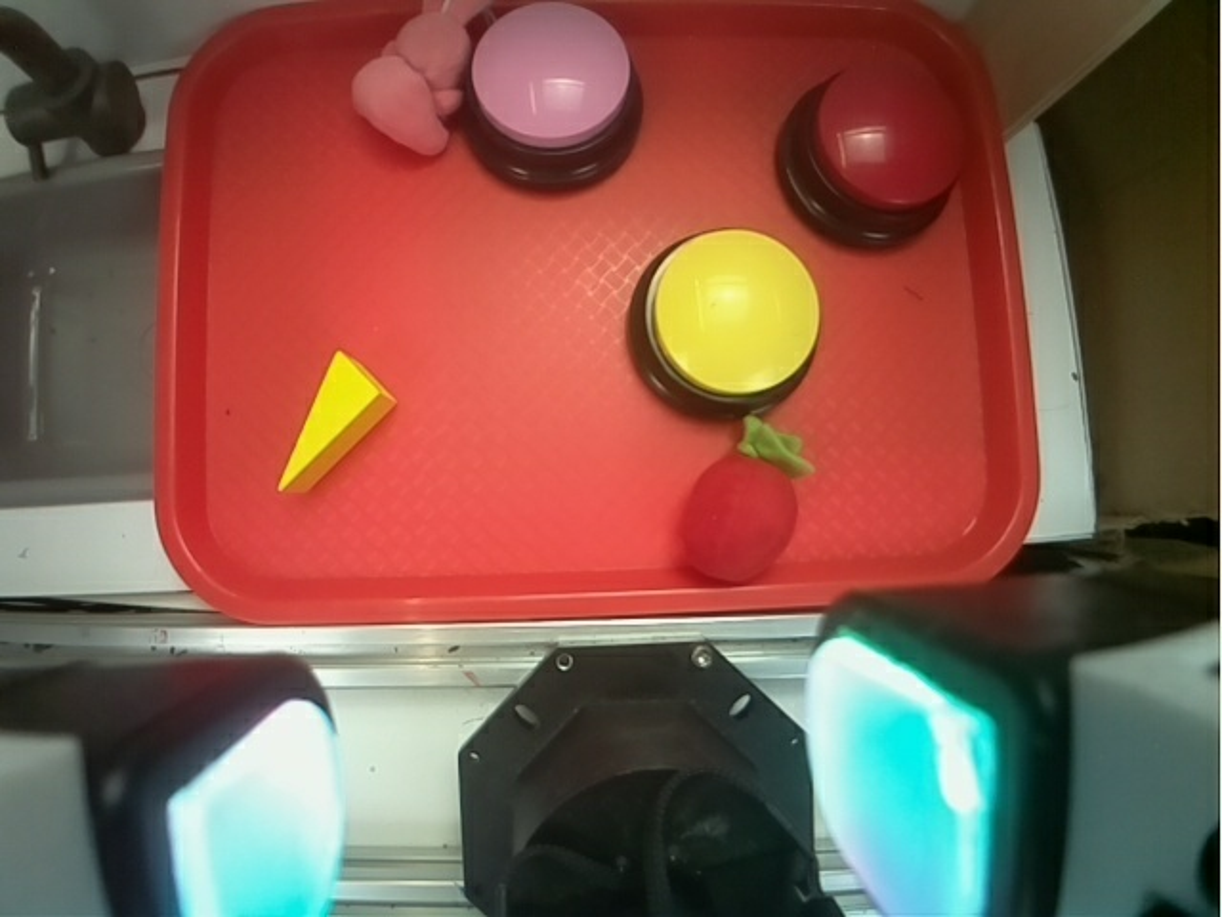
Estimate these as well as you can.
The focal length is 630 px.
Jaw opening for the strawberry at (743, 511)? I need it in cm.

4.4 cm.

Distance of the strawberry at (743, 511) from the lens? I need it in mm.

256 mm.

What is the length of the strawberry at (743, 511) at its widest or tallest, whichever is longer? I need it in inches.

2.6 in.

